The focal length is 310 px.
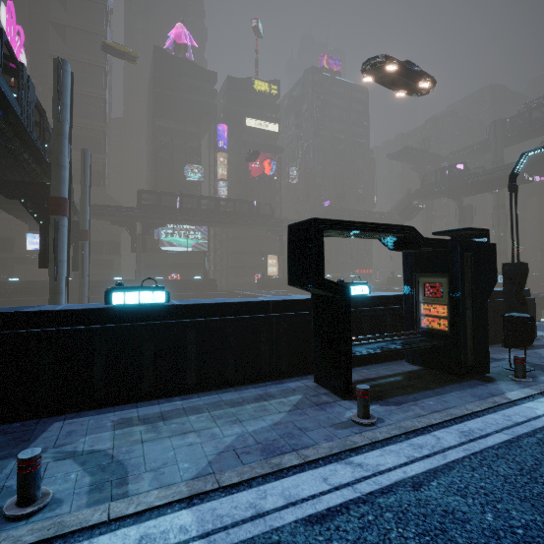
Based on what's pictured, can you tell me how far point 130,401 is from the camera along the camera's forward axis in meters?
6.55

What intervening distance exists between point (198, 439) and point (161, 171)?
60.1 metres

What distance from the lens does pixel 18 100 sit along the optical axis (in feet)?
44.0

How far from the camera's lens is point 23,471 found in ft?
11.7

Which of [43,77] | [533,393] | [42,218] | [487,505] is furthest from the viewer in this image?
[43,77]

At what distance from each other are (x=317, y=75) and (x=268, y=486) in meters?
82.8

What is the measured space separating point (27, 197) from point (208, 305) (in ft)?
54.2

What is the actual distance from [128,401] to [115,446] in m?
1.66

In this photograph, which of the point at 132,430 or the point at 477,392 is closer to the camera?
the point at 132,430

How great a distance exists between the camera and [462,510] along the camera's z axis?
372 centimetres

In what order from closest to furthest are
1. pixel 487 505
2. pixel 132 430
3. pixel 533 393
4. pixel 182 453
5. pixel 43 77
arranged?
pixel 487 505 → pixel 182 453 → pixel 132 430 → pixel 533 393 → pixel 43 77

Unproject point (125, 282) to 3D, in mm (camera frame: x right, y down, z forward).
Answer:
(-21197, 1455, 44846)

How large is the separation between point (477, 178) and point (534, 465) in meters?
56.9

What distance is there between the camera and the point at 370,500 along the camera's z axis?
3.86 meters

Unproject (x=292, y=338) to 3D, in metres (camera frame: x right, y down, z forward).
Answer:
(0.52, 1.71, 8.26)

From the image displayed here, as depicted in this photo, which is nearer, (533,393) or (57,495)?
(57,495)

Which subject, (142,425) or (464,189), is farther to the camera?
(464,189)

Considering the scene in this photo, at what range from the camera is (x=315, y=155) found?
6966cm

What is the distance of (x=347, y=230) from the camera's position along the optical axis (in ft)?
22.6

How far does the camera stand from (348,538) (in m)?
3.31

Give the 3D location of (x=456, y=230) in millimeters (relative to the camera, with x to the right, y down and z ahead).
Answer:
(5186, -1187, 8972)

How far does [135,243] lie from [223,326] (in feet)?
150

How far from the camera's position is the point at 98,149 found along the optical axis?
5640 centimetres
